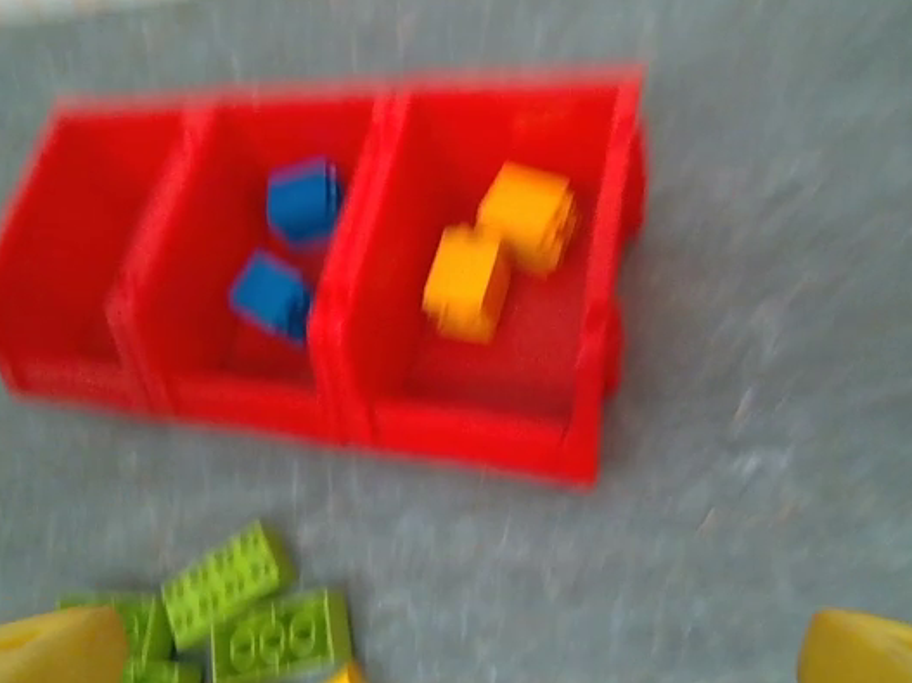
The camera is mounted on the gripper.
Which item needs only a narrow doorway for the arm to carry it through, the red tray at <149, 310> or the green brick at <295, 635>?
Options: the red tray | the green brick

the green brick

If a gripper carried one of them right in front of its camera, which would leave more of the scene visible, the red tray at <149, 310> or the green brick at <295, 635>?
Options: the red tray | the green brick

the green brick

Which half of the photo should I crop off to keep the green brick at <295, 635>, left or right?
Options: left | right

right

